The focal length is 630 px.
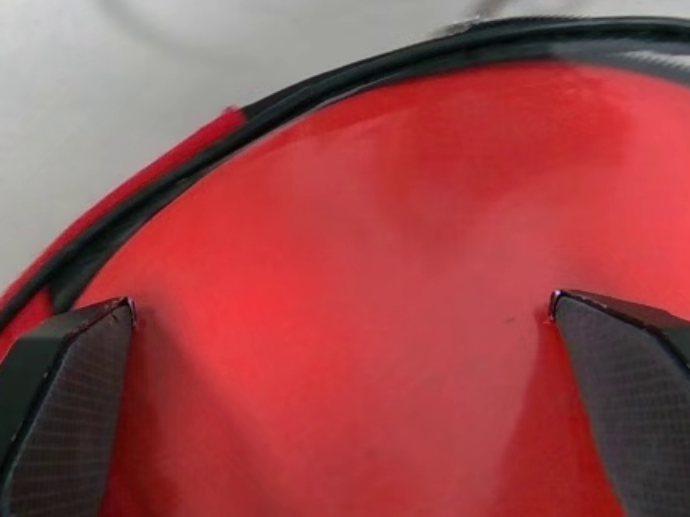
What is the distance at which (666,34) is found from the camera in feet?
0.453

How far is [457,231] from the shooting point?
10.9 centimetres

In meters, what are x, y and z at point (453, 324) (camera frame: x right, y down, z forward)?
(0.017, 0.010, 0.103)

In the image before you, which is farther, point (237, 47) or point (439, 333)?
point (237, 47)

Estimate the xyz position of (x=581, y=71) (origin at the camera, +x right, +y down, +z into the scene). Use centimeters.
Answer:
(4.4, -3.5, 12.2)

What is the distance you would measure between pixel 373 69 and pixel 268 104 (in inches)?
0.84

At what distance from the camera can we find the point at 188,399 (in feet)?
0.314

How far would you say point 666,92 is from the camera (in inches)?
4.81

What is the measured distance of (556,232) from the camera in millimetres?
109

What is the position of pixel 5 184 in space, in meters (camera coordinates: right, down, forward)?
(-0.071, -0.015, 0.125)

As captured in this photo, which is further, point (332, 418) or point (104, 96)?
point (104, 96)

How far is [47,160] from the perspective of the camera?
0.421ft

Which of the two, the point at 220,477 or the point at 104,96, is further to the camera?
the point at 104,96

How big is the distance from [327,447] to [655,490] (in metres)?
0.043

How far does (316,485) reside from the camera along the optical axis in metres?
0.093

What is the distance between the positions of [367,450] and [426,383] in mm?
14

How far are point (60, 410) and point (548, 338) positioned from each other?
7.3cm

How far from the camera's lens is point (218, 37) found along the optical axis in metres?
0.145

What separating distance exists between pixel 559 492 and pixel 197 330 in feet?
0.193

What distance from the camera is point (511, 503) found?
0.093 metres

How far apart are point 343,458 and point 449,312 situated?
2.8 cm
